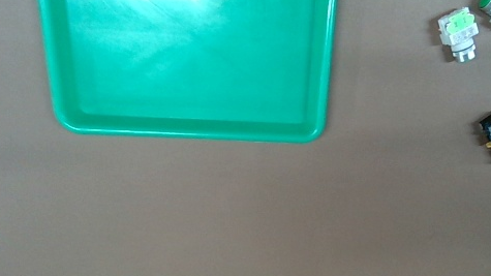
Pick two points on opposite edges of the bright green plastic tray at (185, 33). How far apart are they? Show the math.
True size ≈ 34.1 cm
Edges: (40, 24), (334, 33)
Size in the image = √((334 − 40)² + (33 − 24)²) = 294 px
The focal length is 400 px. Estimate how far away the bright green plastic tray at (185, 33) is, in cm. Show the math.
Depth = focal length × true size / size in the image = 400 × 34.1 / 294 = 46.4 cm
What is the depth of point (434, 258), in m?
0.652
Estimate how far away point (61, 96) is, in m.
0.490
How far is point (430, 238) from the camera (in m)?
0.637
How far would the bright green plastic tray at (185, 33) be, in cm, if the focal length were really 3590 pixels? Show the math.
Depth = focal length × true size / size in the image = 3590 × 34.1 / 294 = 416.4 cm
